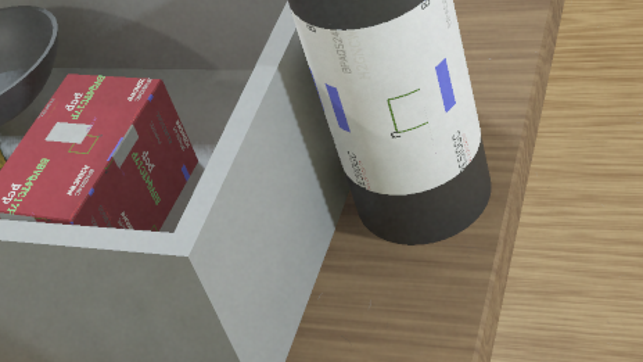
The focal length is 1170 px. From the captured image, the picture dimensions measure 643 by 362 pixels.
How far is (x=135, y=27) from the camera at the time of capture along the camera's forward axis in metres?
0.77

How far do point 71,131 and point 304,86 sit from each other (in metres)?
0.14

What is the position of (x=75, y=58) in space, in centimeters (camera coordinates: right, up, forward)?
(-17.2, 8.5, 80.8)

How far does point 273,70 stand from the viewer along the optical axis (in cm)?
56.7

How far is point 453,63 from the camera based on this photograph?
566 millimetres

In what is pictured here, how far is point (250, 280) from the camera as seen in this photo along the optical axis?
1.809ft

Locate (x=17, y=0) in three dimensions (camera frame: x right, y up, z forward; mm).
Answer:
(-206, 122, 781)

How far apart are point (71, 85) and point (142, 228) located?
98 millimetres

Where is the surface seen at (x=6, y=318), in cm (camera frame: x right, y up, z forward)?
(-15.9, -6.9, 58.5)

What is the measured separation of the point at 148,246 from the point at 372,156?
0.448 ft

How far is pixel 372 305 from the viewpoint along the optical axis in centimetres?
60.9

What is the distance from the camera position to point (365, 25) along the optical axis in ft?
1.72

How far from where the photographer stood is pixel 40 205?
2.016 feet

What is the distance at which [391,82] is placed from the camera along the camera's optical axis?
549 mm

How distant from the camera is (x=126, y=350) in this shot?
571 millimetres
